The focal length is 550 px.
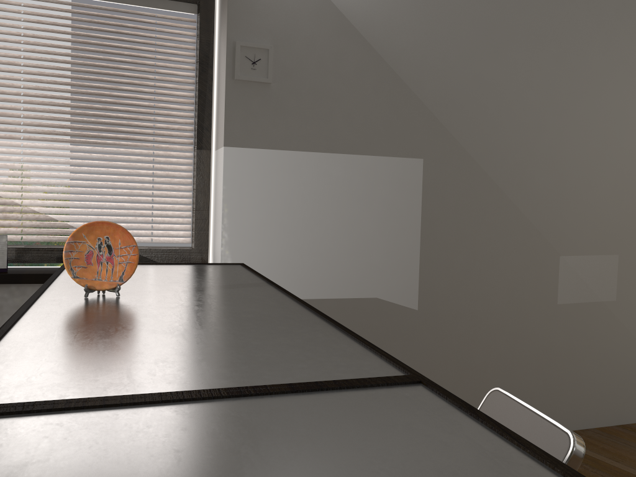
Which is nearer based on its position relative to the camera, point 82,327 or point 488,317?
point 82,327

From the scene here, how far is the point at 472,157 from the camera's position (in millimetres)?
3124

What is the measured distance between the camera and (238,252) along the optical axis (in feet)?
8.99

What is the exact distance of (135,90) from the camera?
9.22 ft

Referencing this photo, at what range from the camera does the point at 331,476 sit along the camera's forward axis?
53cm

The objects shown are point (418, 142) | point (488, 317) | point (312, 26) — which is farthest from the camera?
point (488, 317)

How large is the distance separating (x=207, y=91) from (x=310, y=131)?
60cm

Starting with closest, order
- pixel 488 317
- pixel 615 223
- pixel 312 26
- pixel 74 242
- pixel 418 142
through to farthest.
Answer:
pixel 74 242 < pixel 312 26 < pixel 418 142 < pixel 488 317 < pixel 615 223

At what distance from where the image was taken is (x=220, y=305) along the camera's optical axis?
136 cm

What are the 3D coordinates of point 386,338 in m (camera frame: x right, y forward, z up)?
(0.38, 3.04, -0.55)

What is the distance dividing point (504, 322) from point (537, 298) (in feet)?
0.89

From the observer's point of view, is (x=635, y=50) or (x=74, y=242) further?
(x=635, y=50)

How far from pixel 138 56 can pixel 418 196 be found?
5.38 ft

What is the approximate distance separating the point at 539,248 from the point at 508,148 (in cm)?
64

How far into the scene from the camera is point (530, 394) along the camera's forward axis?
3.38 meters

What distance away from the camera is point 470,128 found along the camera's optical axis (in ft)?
10.2

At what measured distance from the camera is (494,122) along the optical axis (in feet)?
10.4

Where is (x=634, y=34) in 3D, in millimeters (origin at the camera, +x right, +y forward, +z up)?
(1969, 3428, 1270)

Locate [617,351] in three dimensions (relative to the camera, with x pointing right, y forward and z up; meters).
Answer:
(1.94, 3.58, -0.73)

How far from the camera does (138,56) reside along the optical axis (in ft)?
9.18

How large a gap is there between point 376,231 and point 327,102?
2.39 ft

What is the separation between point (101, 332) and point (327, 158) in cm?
195

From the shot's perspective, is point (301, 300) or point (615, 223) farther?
point (615, 223)
